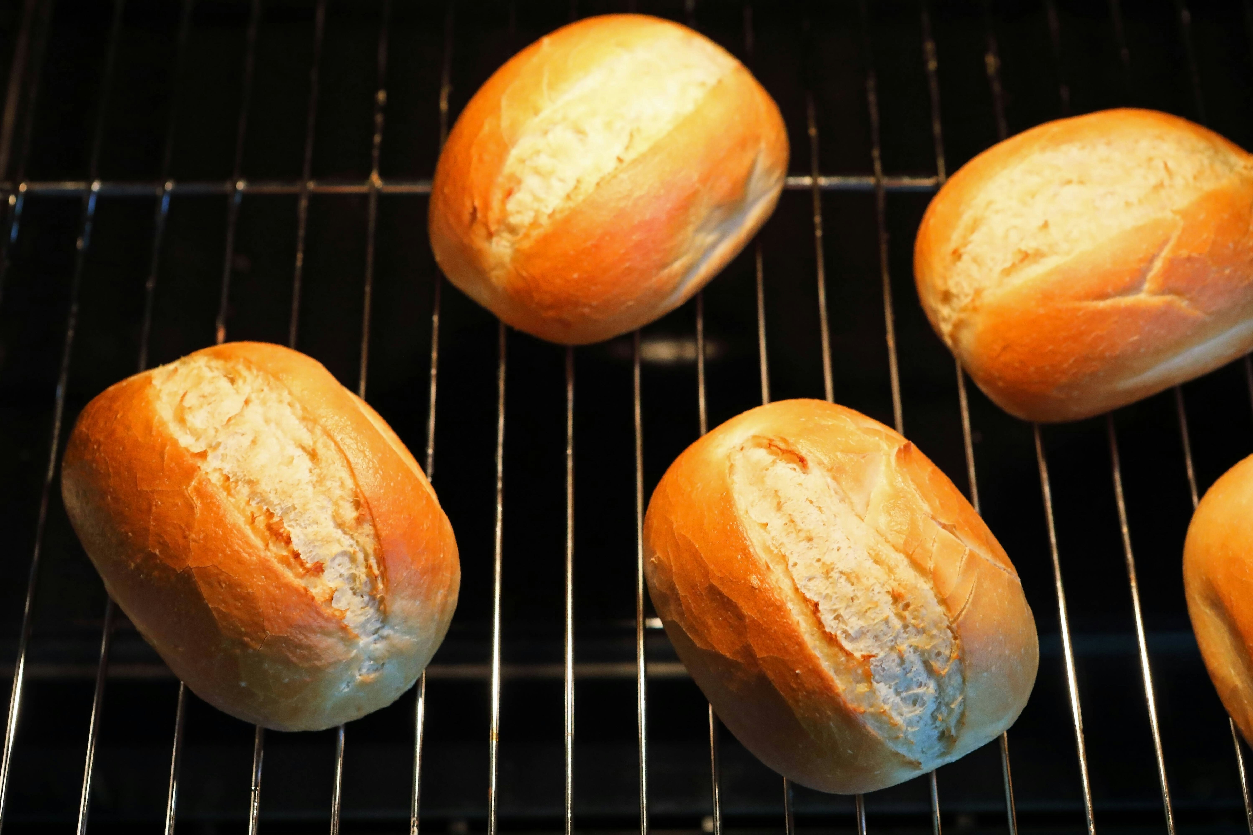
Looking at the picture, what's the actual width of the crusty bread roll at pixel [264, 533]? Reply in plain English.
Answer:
Something like 71 mm.
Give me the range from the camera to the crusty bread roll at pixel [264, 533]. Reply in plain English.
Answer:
About 340 mm from the camera.
